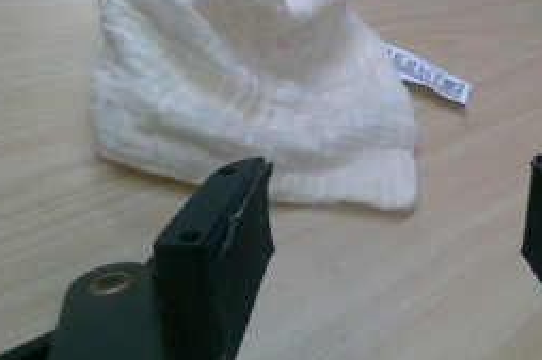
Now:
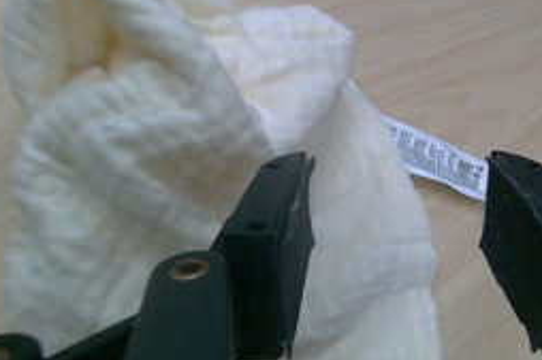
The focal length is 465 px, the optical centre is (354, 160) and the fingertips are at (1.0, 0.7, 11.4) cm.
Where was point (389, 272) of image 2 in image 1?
[377, 127]
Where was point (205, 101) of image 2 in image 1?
out of view
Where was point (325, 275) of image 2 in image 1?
[325, 118]
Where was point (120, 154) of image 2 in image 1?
out of view
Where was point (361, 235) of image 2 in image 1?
[357, 104]
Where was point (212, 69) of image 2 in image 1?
out of view
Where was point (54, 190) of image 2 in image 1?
[131, 27]
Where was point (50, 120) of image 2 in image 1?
out of view
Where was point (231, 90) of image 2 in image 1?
out of view
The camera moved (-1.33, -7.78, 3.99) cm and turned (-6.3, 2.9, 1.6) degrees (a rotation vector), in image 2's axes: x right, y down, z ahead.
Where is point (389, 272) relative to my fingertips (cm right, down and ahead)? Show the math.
Same point in image 1: (377, 127)
Lens distortion: small
With the camera's turn undone = (377, 127) rotated by (6.3, -2.9, -1.6) degrees = (352, 75)
Parallax in y = 75 − 272 = -197 px
Pixels from centre = 75 − 160 = -85 px
Depth = (focal length × move down − pixels from centre × move ahead) ÷ parallax = (465 × (-7.78) − (-85) × 3.99) ÷ (-197) = (-3617.7 − (-339.15)) ÷ (-197) = -3278.55 ÷ (-197) = 16.6 cm
Right of the camera = (x − centre x) × depth ÷ focal length = (389 − 354) × 16.6 ÷ 465 = 1.2 cm
Down from the camera = (y − centre y) × depth ÷ focal length = (272 − 160) × 16.6 ÷ 465 = 4.0 cm
From the fingertips = (right, down, depth) − fingertips = (1.2, 4.0, 16.6) − (1.0, 0.7, 11.4) = (0.2, 3.3, 5.2) cm
Between the fingers? no
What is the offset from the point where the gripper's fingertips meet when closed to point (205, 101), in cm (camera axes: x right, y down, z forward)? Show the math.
Same point in image 1: out of view, so can't triangulate
Depth ≈ 12.3 cm
Right of the camera = (x − centre x) × depth ÷ focal length = (205 − 354) × 12.3 ÷ 465 = -3.9 cm
Down from the camera = (y − centre y) × depth ÷ focal length = (101 − 160) × 12.3 ÷ 465 = -1.6 cm
From the fingertips = (right, down, depth) − fingertips = (-3.9, -1.6, 12.3) − (1.0, 0.7, 11.4) = (-4.9, -2.3, 0.9) cm
Between the fingers? no
